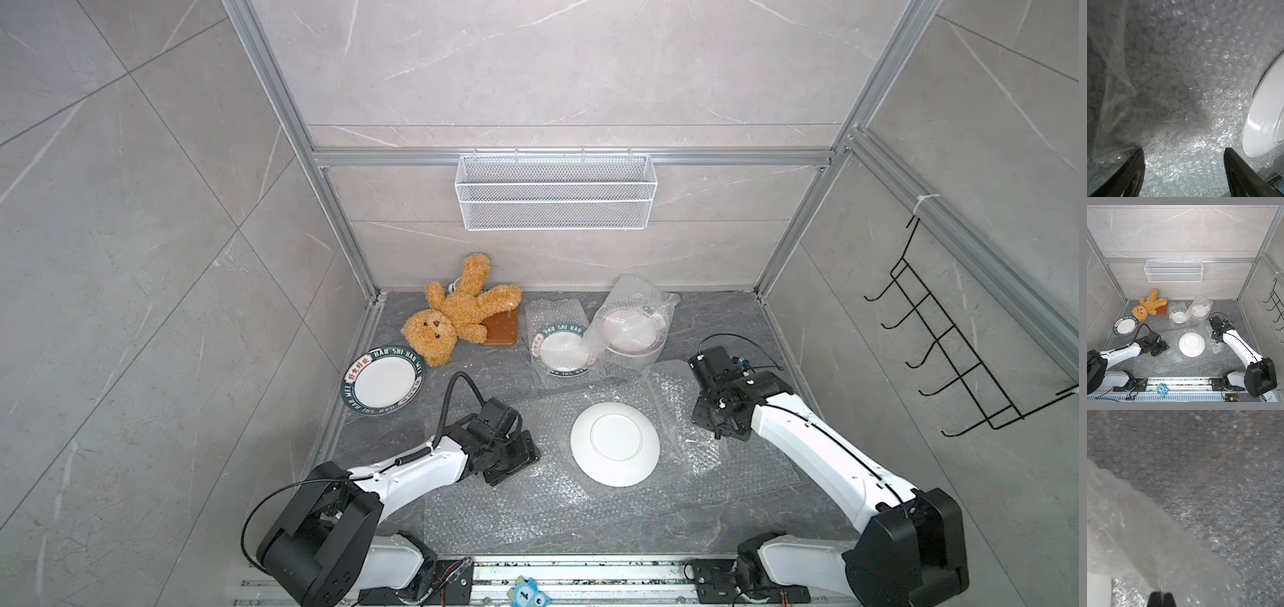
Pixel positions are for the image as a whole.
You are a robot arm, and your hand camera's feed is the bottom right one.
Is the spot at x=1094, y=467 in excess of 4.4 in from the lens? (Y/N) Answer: Y
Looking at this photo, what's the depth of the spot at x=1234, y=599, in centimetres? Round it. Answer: about 23 cm
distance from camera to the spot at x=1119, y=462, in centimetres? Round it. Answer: about 20 cm
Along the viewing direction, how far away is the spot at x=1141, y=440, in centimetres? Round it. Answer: about 20 cm
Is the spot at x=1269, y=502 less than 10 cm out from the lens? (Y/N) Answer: N
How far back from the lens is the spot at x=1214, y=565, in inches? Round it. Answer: about 9 in
